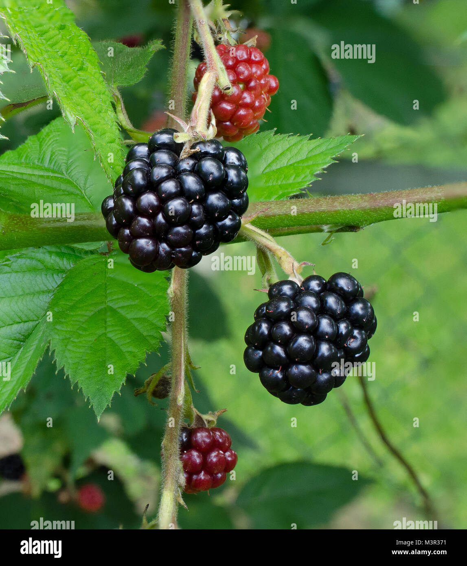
Does the ripe black blackberry located at (x=176, y=201) surpass 5 cm in width?
Answer:
no
Jaw opening for the green leaf located at (x=106, y=322)? Answer in cm. Number only.
Answer:
2.2
Would you mind estimating how wide the unripe red blackberry located at (x=205, y=458) is? Answer in cm. Number only.
Answer:
1.1
Of the unripe red blackberry located at (x=205, y=458) and the ripe black blackberry located at (x=176, y=201), which sits deeper in the scene?
Answer:
unripe red blackberry
Estimate how far from the lens the hairy stem located at (x=174, y=405) is. Answer in cm. Number only.
Answer:
14.1
